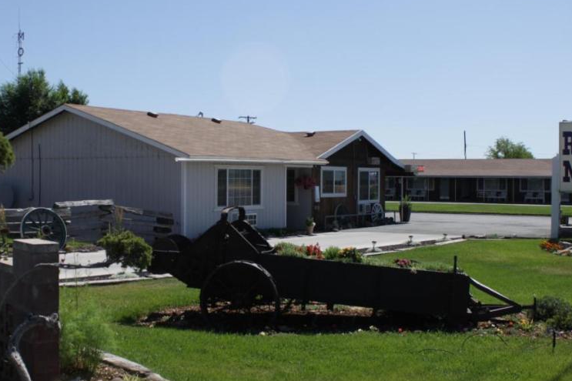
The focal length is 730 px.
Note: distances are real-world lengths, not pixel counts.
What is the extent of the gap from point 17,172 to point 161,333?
18.4m

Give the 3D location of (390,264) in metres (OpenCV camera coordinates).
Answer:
(1.78, 1.27, 12.81)

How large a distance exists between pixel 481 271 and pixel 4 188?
54.1 ft

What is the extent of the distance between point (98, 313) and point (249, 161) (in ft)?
56.4

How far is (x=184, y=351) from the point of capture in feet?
25.4

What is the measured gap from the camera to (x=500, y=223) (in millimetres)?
33901

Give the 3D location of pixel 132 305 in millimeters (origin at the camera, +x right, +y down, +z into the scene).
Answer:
(-2224, 1679, 10471)

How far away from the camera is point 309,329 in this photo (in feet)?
31.4

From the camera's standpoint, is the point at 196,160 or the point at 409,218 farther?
the point at 409,218

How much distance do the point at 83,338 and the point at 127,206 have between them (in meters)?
15.6

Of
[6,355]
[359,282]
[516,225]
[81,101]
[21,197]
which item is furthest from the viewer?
[81,101]

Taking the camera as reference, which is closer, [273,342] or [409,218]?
[273,342]

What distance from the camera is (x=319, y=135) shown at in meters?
32.6

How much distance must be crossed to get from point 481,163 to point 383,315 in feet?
182

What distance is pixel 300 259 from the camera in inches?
374

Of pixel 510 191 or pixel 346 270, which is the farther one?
pixel 510 191

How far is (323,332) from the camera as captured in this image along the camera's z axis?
937cm

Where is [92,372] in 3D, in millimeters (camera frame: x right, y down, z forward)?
(-1621, 1534, 6027)

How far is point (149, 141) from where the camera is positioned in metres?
20.9

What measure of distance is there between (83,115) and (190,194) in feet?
14.9

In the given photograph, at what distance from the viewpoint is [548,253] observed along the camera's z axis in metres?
20.5

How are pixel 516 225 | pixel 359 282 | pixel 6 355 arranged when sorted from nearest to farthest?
1. pixel 6 355
2. pixel 359 282
3. pixel 516 225

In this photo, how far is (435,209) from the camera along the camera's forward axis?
152 feet
